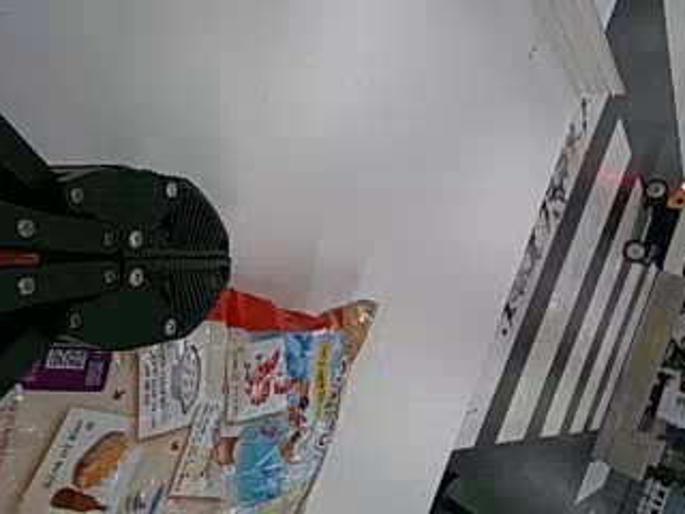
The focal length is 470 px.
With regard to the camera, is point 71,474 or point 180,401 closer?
point 71,474

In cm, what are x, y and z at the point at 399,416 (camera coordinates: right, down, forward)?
(5.1, 14.2, 41.0)

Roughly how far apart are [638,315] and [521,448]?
2989 millimetres

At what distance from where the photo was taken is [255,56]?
229 millimetres

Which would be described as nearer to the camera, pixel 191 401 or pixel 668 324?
pixel 191 401

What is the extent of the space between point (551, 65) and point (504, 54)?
0.312 ft

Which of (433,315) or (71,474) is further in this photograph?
(433,315)

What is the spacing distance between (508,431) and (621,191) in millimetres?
1967

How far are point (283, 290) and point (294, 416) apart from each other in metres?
0.075

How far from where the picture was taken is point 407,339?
388 mm

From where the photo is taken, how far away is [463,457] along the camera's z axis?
2522 millimetres

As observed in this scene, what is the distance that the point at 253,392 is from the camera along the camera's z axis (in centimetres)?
22.4

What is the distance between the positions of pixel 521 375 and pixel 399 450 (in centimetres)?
269.0

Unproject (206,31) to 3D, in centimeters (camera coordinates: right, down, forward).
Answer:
(-6.0, -10.1, 21.0)

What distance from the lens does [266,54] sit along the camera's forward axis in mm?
233

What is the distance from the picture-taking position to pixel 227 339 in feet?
0.714

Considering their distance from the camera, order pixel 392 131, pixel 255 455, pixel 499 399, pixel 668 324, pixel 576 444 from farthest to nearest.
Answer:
pixel 668 324
pixel 576 444
pixel 499 399
pixel 392 131
pixel 255 455

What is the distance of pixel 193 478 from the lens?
0.679ft

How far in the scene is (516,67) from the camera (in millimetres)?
397

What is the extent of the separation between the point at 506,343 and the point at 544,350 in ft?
2.250

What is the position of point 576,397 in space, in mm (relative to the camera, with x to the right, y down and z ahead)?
(2109, 1264, 4038)

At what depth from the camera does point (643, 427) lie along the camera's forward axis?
7.655 meters

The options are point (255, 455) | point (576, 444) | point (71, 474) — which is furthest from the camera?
point (576, 444)
